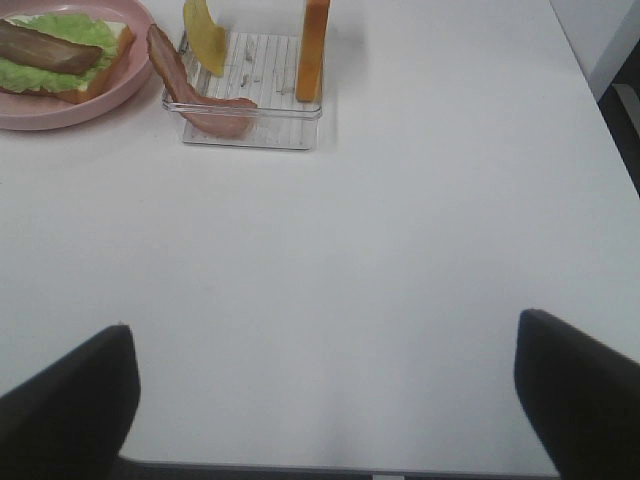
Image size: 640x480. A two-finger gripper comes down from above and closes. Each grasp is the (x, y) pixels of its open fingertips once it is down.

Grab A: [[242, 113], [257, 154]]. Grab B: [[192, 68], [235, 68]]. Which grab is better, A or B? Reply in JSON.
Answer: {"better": "A", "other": "misses"}

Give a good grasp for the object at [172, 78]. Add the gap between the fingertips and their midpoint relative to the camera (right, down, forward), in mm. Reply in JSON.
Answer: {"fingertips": [[226, 143], [227, 95]], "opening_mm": 61, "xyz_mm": [-83, -92, 448]}

